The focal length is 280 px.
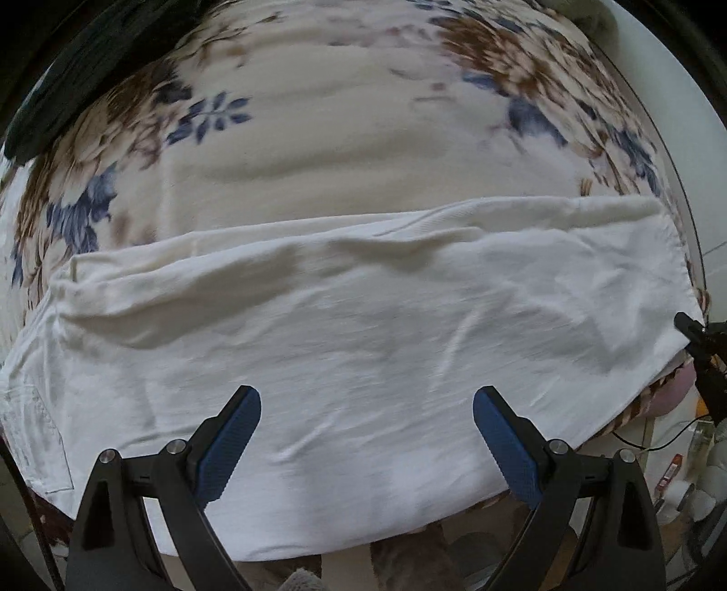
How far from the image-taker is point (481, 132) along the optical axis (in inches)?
6.21

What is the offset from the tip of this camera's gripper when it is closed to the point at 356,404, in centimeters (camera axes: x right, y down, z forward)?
(-0.4, 1.7, 1.6)

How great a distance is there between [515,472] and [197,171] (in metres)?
0.235

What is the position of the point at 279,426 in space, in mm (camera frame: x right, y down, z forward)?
(-48, 66, 142)

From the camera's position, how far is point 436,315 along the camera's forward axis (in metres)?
0.153

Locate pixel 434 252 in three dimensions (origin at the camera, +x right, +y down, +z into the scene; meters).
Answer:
(0.040, -0.033, 0.155)

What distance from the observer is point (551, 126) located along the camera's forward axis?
0.531 ft

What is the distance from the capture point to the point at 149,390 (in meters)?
0.141

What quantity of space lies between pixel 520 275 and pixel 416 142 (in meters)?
0.108

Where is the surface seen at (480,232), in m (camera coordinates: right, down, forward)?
(0.070, -0.047, 0.156)

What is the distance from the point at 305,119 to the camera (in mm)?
154

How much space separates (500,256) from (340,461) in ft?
0.505

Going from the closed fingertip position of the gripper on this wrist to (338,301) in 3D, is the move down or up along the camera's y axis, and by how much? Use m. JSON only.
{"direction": "up", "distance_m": 0.039}

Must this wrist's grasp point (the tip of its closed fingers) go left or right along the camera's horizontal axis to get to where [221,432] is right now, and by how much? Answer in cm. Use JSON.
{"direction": "left", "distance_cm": 4.7}

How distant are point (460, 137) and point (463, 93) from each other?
0.050 m

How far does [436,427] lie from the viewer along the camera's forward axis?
0.482ft

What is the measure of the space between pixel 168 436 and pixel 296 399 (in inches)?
3.84

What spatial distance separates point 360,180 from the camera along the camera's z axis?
0.155m

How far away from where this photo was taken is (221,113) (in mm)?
151

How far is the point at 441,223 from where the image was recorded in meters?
0.155

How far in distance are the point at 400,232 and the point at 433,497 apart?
0.159m

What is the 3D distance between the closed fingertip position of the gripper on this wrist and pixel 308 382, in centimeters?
3.5
